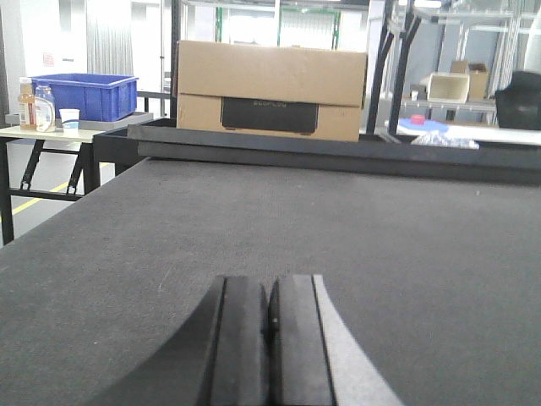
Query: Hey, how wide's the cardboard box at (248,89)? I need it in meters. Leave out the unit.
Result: 0.21
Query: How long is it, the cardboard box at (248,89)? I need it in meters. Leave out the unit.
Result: 0.45
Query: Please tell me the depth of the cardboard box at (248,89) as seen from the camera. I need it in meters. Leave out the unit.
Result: 1.03
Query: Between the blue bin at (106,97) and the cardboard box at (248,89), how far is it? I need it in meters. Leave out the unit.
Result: 0.81
